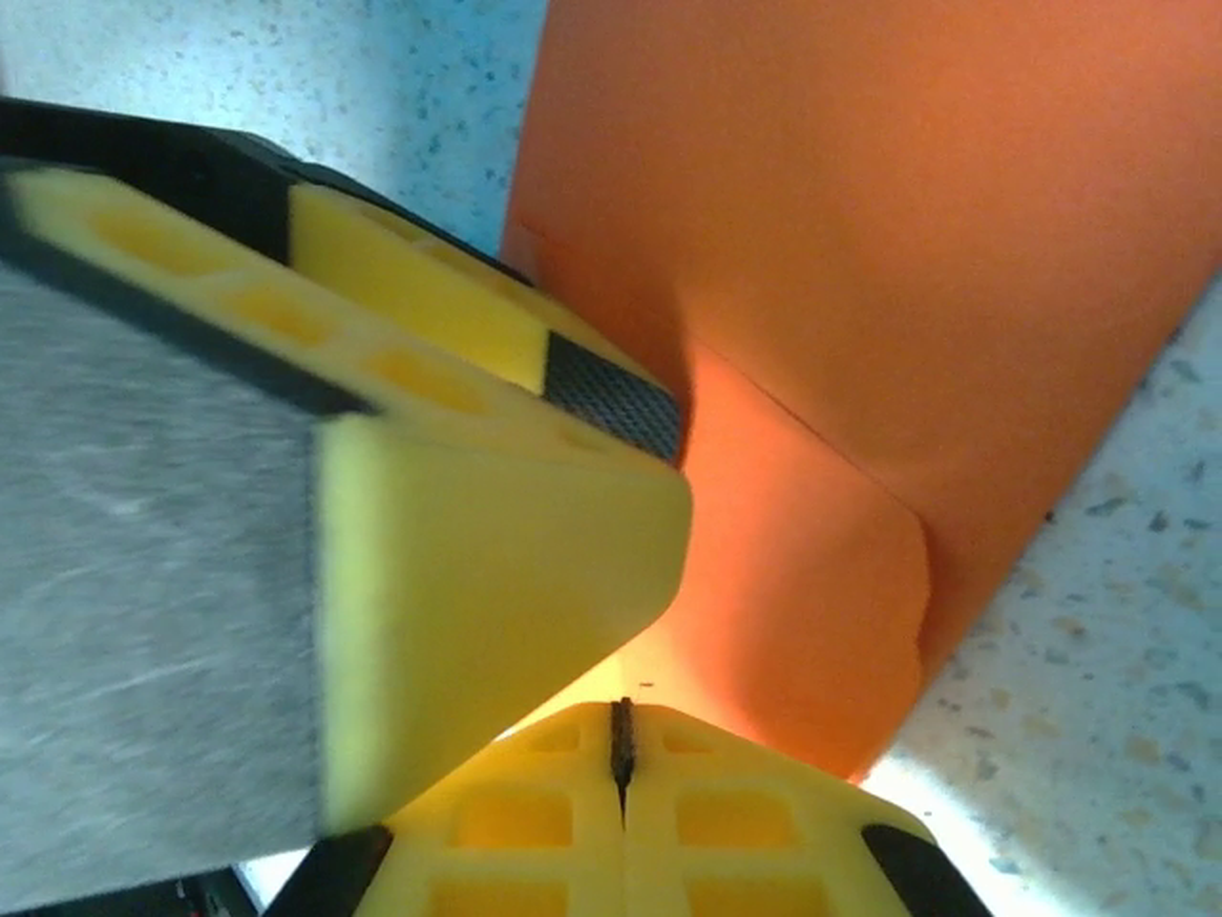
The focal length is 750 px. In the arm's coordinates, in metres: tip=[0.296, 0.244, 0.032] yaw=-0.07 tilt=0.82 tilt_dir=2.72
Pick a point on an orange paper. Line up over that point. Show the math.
Orange paper: at (905, 237)
Spot straight below the gripper: (739, 678)
Offset right in the picture ≈ 0.022 m
Offset up in the picture ≈ 0.061 m
Picture right, in the arm's axes = (cos(yaw), sin(yaw)) = (cos(-0.07), sin(-0.07)) = (0.998, -0.070)
Picture up, in the arm's axes = (-sin(yaw), cos(yaw)) = (0.070, 0.998)
Move = offset right × picture right + offset up × picture up = 0.022 × (0.998, -0.070) + 0.061 × (0.070, 0.998) = (0.026, 0.059) m
New position = tip + move = (0.296, 0.244) + (0.026, 0.059) = (0.322, 0.303) m
Length of the move = √(0.026² + 0.059²) = 0.064 m
Already lined up (within 0.02 m)? 0.064 ≥ 0.02, so no
